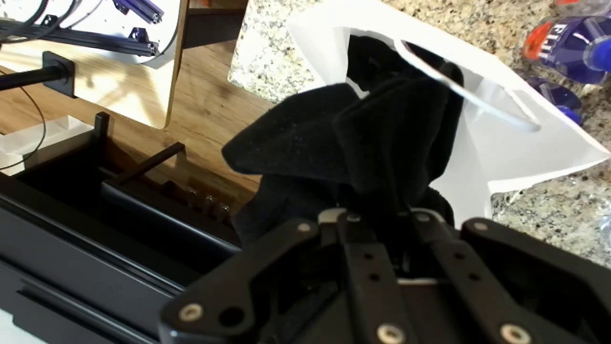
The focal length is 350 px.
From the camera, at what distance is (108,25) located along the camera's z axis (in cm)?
71.0

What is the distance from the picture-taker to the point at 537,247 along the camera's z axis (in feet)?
0.356

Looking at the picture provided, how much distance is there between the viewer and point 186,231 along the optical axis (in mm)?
1300

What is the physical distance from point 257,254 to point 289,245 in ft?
0.035

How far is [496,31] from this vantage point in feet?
1.628

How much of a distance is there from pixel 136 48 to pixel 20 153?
1188 mm

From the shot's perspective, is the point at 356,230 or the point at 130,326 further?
the point at 130,326

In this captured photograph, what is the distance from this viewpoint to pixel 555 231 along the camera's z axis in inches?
18.67

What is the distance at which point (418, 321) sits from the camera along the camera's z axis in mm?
82

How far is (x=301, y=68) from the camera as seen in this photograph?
58.2 centimetres

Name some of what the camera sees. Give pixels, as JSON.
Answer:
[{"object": "paper handle", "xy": [467, 94]}]

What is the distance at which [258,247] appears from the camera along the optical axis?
110 mm

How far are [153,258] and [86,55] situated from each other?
65.7cm

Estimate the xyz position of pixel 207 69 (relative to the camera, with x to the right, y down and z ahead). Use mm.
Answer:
(-446, -457, 1555)

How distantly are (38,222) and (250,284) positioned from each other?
1.319 meters

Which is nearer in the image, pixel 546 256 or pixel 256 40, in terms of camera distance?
pixel 546 256

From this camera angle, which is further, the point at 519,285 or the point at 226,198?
the point at 226,198

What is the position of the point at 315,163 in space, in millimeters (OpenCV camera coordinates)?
(3, -4, 149)
